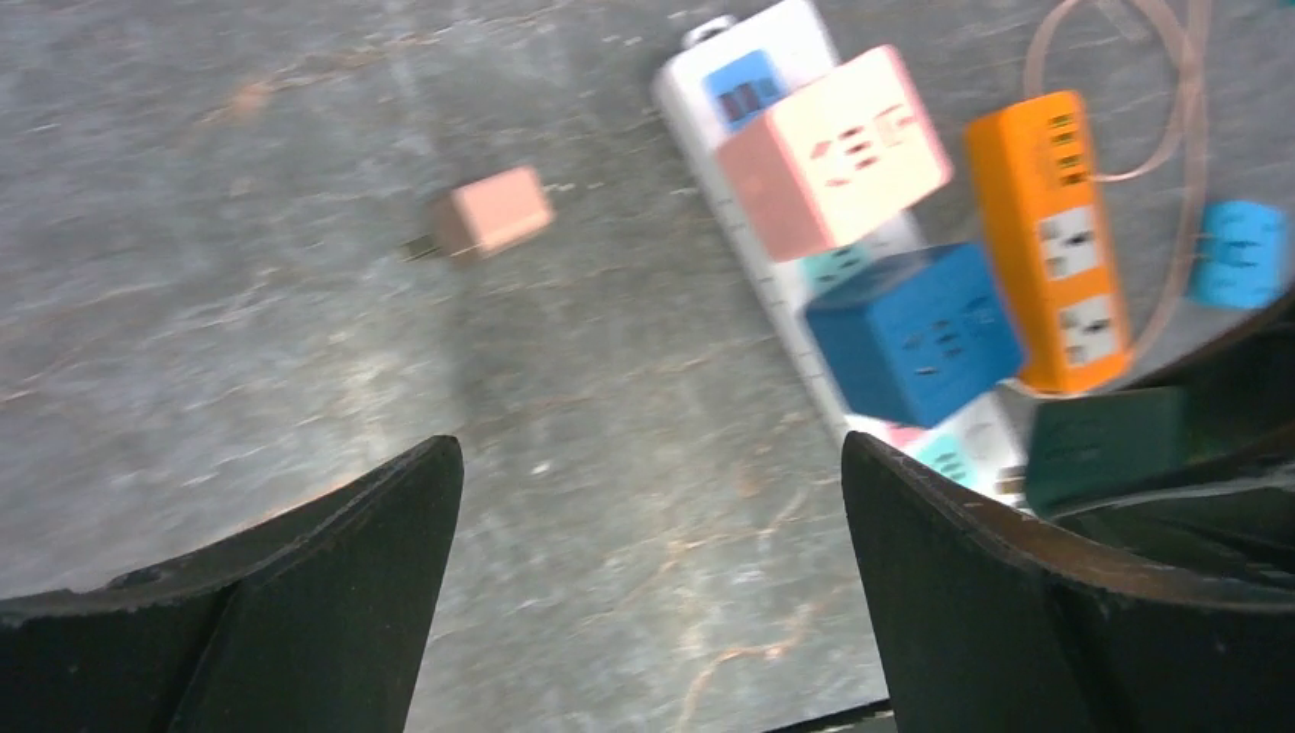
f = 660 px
Query: If the left half of the photo were blacked out, could you still see the white power strip located at x=968, y=446?
Result: Yes
Query: Would you need to subtract from the white power strip located at x=968, y=446's x-coordinate to reach the centre's x?
Result: Yes
